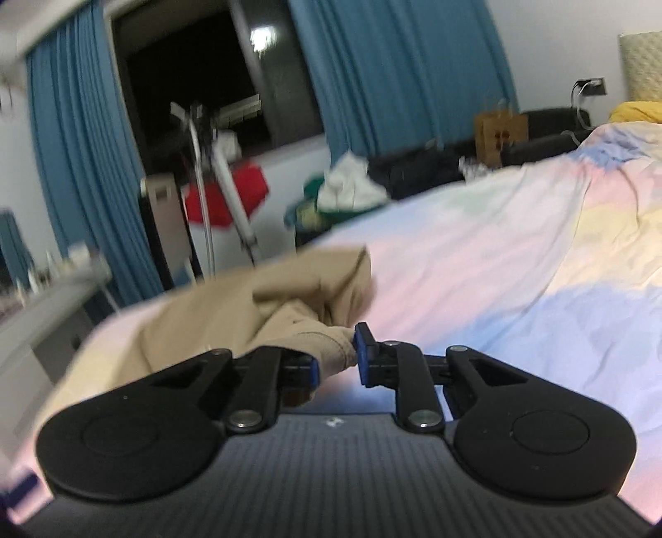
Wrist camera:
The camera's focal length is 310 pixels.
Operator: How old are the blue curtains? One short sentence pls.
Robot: I can't tell the curtains' age from a photo.
Operator: For my depth test, please say which of point <403, 187> and point <229, 146> is the farther object. Return JSON.
Robot: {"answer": "point <229, 146>"}
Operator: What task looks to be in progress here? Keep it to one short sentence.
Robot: The gripper seems to be picking up or folding a piece of tan fabric on a bed.
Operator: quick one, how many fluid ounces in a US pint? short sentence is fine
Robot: A US pint is 16 US fluid ounces.
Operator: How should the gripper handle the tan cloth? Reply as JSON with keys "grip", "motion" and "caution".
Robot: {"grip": "pinch a fold firmly but gently", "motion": "lift slowly, then move it smoothly", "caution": "don't catch the bedding underneath"}
Operator: Which is nearer to us in this shot, the bed @ <516, 257> or the brown paper bag @ <501, 137>? Return JSON.
Robot: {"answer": "bed"}
